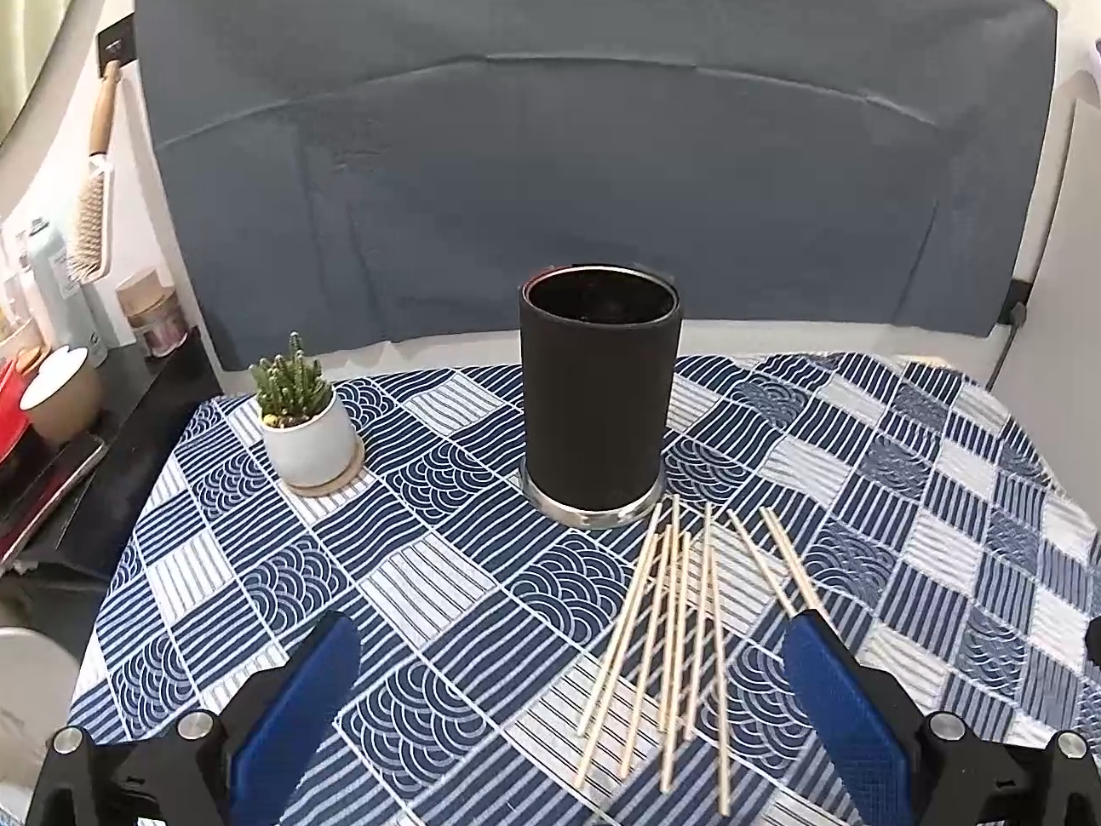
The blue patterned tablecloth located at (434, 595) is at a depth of 349 millimeters.
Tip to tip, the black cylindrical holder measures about 199 millimeters.
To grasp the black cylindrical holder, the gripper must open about 100 millimeters.
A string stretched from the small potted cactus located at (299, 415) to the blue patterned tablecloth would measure 183 millimeters.
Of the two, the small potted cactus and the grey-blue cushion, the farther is the grey-blue cushion.
